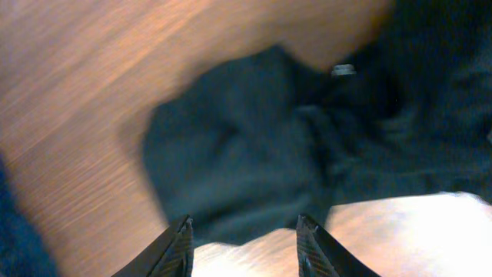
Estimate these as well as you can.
(1) I need to line up with the black garment at column 284, row 141. How far sideways in millimetres? Format: JSON Use signs: + is right.
Solution: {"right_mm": 41}
(2) Depth of the black garment at column 284, row 141 from the viewer in millimetres? Format: JSON
Solution: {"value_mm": 266}
